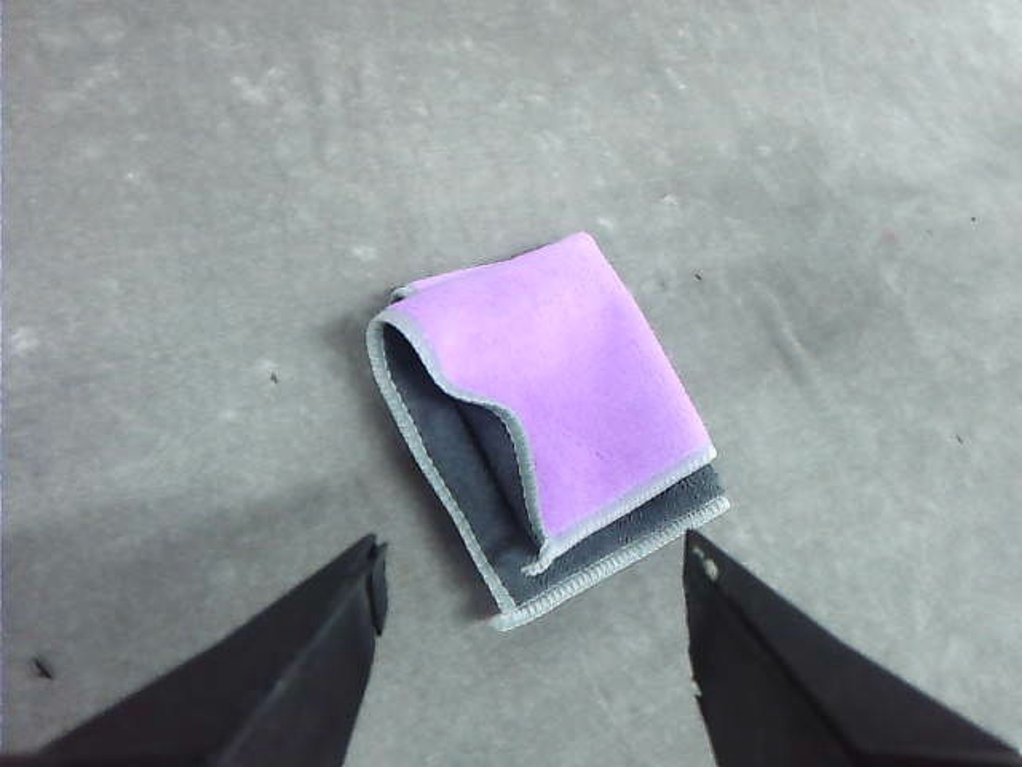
What's the z-distance of the cloth from the camera (centimeters)?

~28.1cm

How wide does the cloth measure (centimeters)?

~11.4cm

